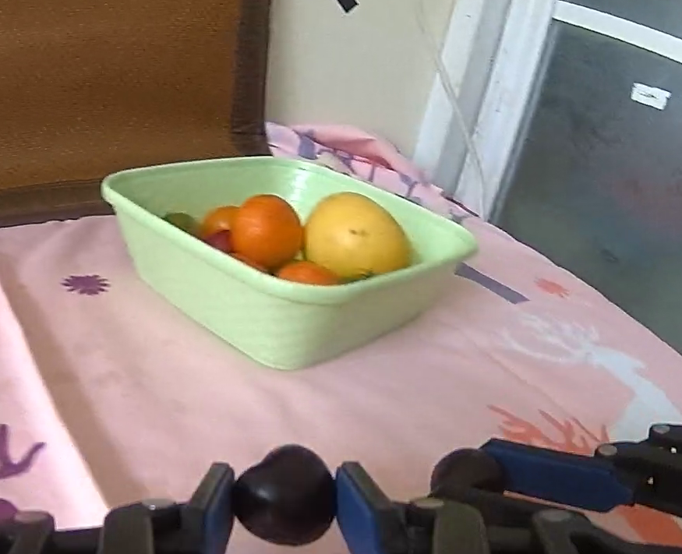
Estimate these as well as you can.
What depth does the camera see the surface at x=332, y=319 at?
24.9 centimeters, roughly.

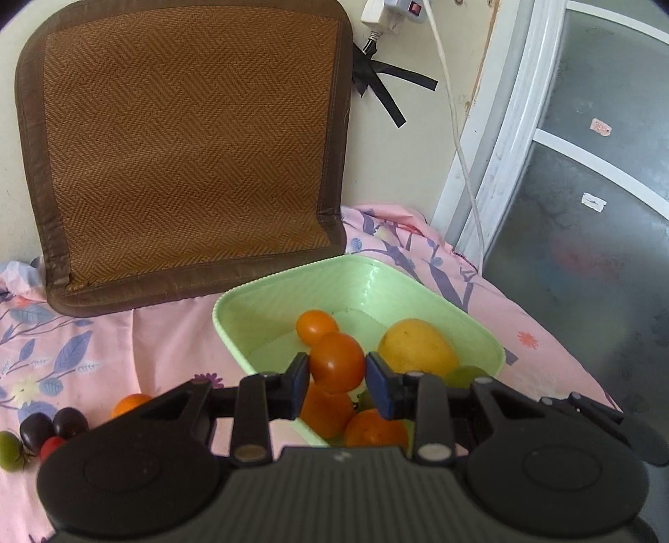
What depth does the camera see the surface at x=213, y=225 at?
33.7 centimeters, roughly.

